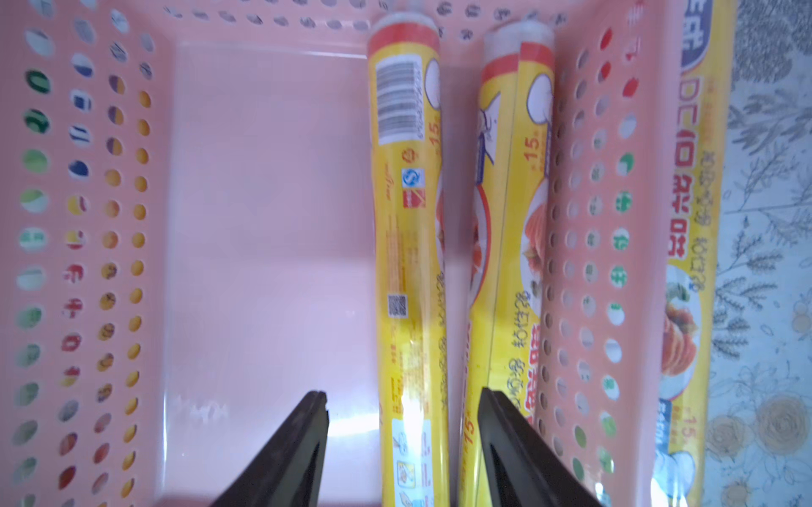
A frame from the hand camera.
How far does the arm still need to advance before the fingertips are even with the yellow plastic wrap roll seen at <404, 41>?
A) 0.169 metres
B) 0.049 metres
C) 0.112 metres
D) 0.075 metres
-> C
How far does the arm still need to advance before the fingertips are even with the pink basket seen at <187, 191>?
A) 0.044 metres
B) 0.112 metres
C) 0.070 metres
-> B
what in-plane offset gets the end effector aligned with the yellow plastic wrap roll seen at <404, 41> in the wrist cam view
A) 0.000 metres to the right and 0.112 metres down
B) 0.000 metres to the right and 0.112 metres up
-> B
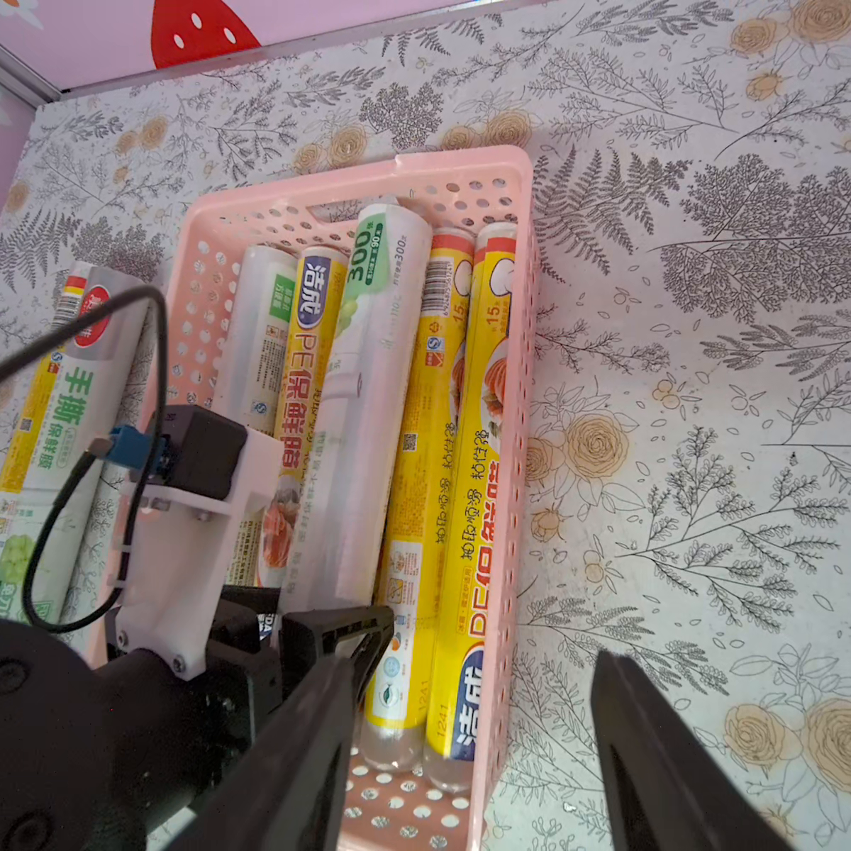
How far does the arm still need to advance before the fingertips are even with the basket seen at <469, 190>?
A) 0.258 metres
B) 0.125 metres
C) 0.060 metres
D) 0.532 metres
-> A
what in-plane offset gets the end effector aligned with the basket in the wrist cam view
A) 0.001 metres to the left and 0.074 metres up
B) 0.001 metres to the left and 0.074 metres down
-> A
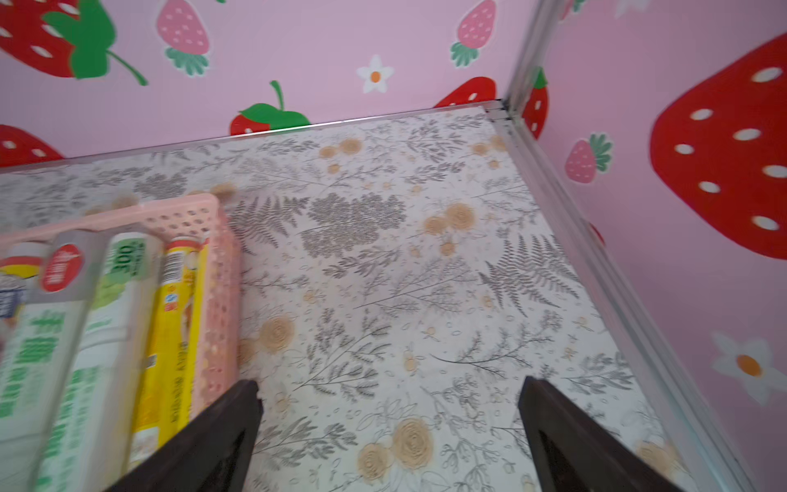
How far does the arm still need to advance before the fingertips are even with the pink basket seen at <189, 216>?
A) 0.126 metres
B) 0.239 metres
C) 0.067 metres
D) 0.035 metres
-> B
